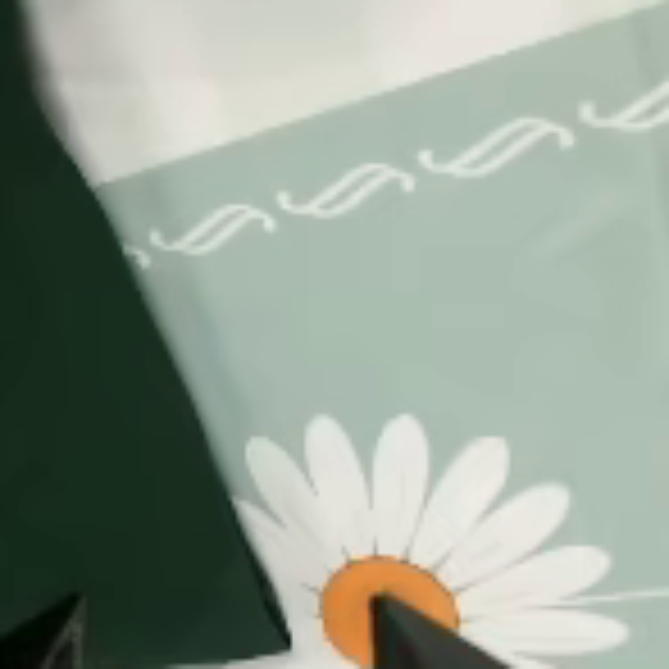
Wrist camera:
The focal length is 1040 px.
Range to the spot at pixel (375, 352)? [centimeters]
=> 27.0
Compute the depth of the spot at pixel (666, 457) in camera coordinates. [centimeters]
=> 26.0
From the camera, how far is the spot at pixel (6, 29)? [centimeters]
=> 26.7
